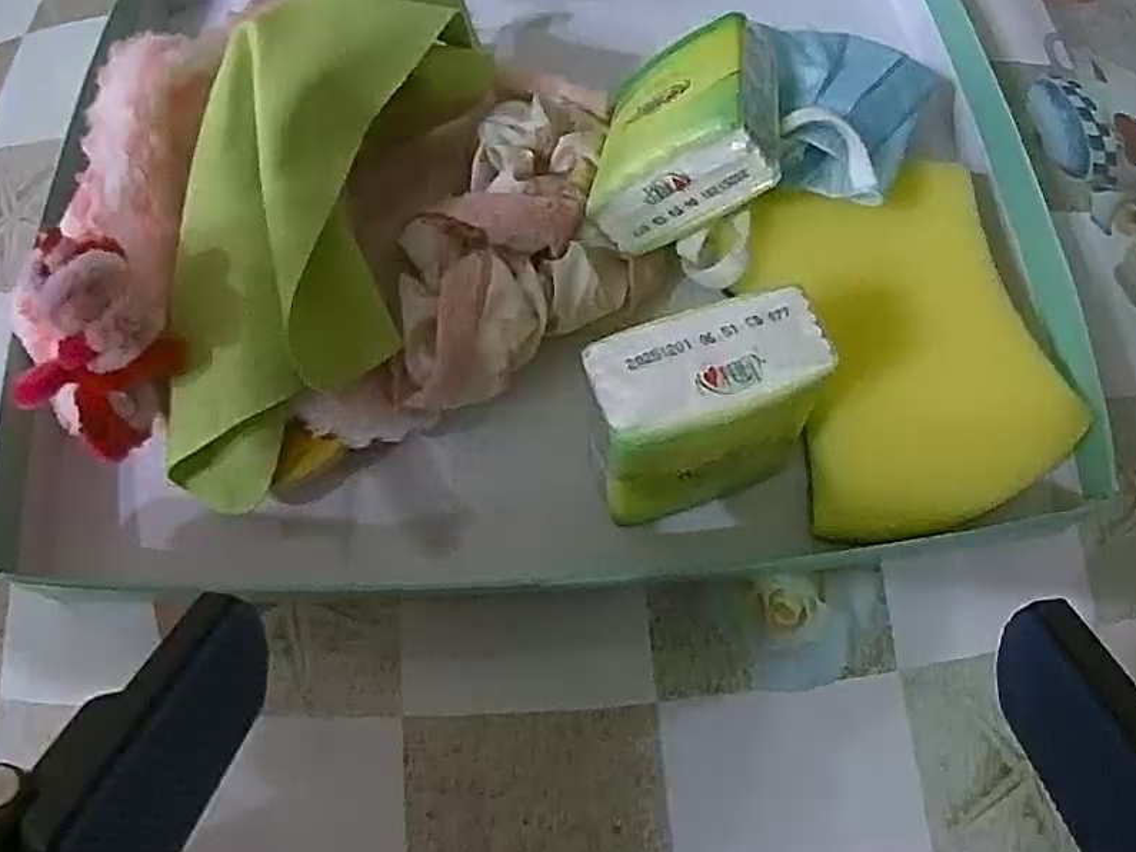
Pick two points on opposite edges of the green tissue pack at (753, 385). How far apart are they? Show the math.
Real span ≈ 4.8 cm
Edge pixels: (607, 435), (836, 358)
Span in the image = √((836 - 607)² + (435 - 358)²) = 242 px
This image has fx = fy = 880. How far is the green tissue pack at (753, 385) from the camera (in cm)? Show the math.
Depth = focal length × real span / span in the image = 880 × 4.8 / 242 = 17.5 cm
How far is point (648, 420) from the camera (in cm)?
16.5
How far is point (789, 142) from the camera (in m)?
0.220
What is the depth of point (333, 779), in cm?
18.5
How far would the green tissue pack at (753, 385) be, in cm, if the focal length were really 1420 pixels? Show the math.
Depth = focal length × real span / span in the image = 1420 × 4.8 / 242 = 28.2 cm
